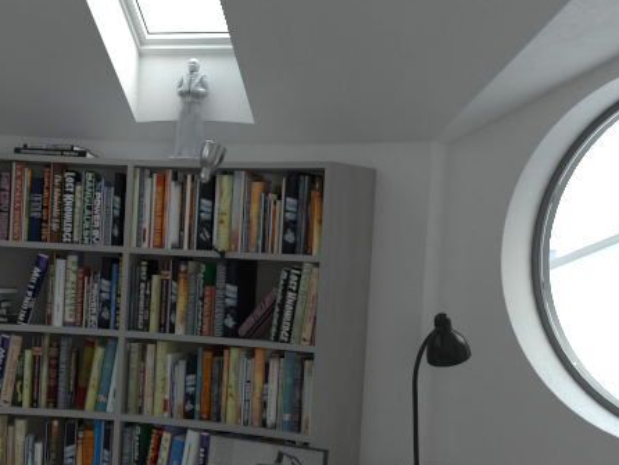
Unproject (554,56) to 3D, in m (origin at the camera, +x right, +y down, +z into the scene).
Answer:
(0.90, -0.65, 4.76)

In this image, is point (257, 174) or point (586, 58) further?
point (257, 174)

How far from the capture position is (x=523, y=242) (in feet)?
17.6

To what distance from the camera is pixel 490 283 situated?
523 centimetres

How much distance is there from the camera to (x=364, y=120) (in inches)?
211

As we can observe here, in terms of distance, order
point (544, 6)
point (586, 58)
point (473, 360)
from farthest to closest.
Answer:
point (473, 360) > point (586, 58) > point (544, 6)

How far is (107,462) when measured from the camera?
217 inches

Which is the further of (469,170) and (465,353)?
(469,170)

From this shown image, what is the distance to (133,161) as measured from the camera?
18.0 feet

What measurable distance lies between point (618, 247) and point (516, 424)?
67.6 feet

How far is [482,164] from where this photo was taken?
5293 mm

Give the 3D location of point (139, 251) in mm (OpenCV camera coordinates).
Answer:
(-762, 86, 5482)

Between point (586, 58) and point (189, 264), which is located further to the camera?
point (189, 264)

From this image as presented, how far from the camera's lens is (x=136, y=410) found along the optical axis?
5534mm

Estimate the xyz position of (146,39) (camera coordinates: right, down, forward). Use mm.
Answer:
(-754, -888, 5687)

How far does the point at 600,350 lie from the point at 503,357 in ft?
67.2

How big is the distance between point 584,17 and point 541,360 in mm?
1455

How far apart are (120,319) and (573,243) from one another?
31833 mm

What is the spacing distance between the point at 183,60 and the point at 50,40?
0.67m

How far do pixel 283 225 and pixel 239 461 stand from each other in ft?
3.40

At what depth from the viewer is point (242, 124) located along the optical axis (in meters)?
5.63

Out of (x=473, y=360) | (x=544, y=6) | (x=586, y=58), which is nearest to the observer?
(x=544, y=6)

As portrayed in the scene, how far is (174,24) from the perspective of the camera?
19609 mm
